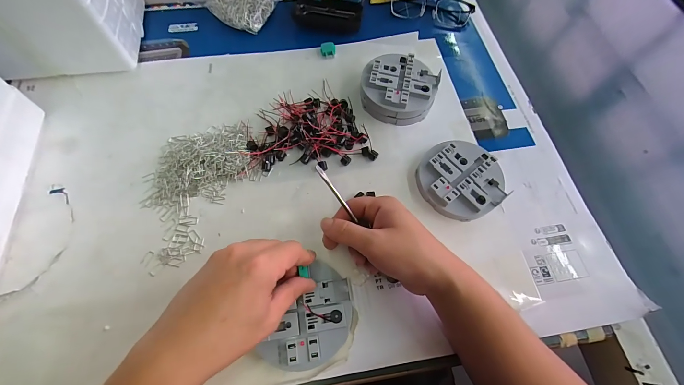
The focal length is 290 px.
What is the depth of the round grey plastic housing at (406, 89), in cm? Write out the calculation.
Endpoints: (360, 82), (440, 82)
True size ≈ 11.2 cm
Size in the image = 440 − 360 = 80 px
Depth = focal length × true size ÷ size in the image = 290 × 11.2 ÷ 80 = 40.6 cm
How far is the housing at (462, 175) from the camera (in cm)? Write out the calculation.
Endpoints: (415, 180), (505, 180)
True size ≈ 11.0 cm
Size in the image = 505 − 415 = 90 px
Depth = focal length × true size ÷ size in the image = 290 × 11.0 ÷ 90 = 35.4 cm
